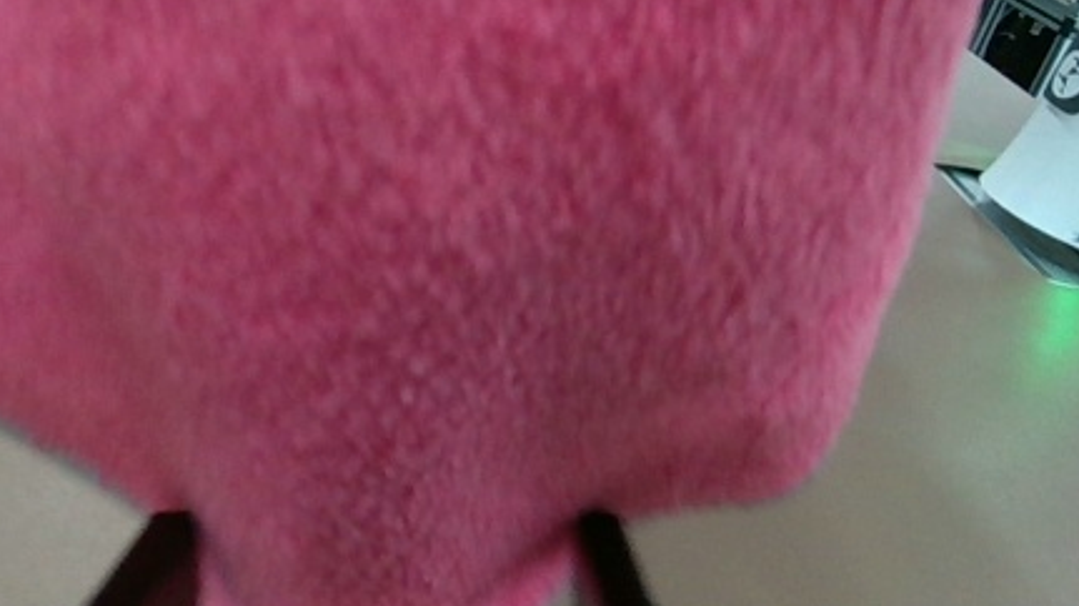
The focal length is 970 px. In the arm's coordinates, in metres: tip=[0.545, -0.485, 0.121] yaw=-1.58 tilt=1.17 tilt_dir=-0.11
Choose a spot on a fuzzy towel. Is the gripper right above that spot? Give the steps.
Fuzzy towel: pixel (381, 21)
Where the gripper would land: below the picture
Offset right in the picture: about -0.019 m
Offset up in the picture: about -0.022 m, after correcting for the viewing angle (in raw pixels, the point is above the landing spot)
Picture right, in the arm's axes = (cos(yaw), sin(yaw)) = (cos(-1.58), sin(-1.58)) = (-0.009, -1.000)
Picture up, in the arm's axes = (-sin(yaw), cos(yaw)) = (1.000, -0.009)
Move = offset right * picture right + offset up * picture up = -0.019 * (-0.009, -1.000) + (-0.022) * (1.000, -0.009) = (-0.022, 0.019) m
New position = tip + move = (0.545, -0.485) + (-0.022, 0.019) = (0.523, -0.466) m
Distance to move = sqrt((-0.022)^2 + 0.019^2) = 0.029 m
Lined up (within 0.02 m)? 0.029 >= 0.02, so no
